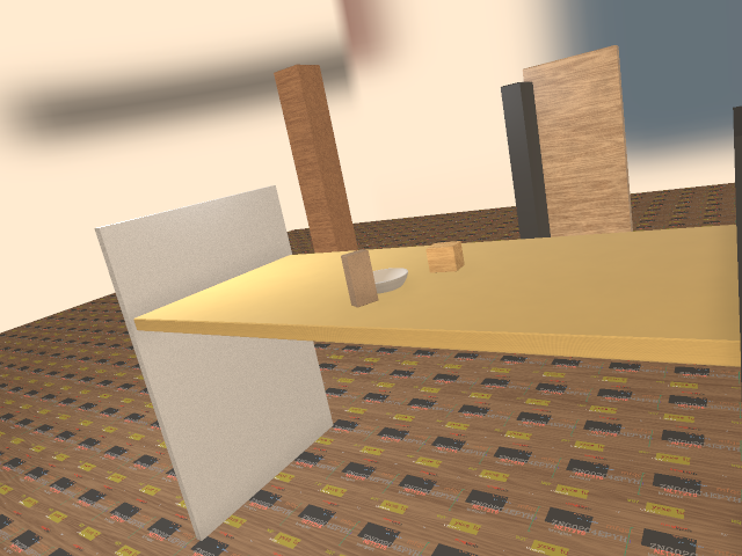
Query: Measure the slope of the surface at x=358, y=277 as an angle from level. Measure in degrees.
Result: Around 90°.
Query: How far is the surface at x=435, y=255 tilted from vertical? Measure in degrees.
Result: Around 0°.
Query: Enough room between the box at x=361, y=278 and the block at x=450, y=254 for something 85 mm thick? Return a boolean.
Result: True
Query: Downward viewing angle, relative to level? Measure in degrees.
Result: Around 14°.
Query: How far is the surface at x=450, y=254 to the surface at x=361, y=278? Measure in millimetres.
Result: Around 208 mm.
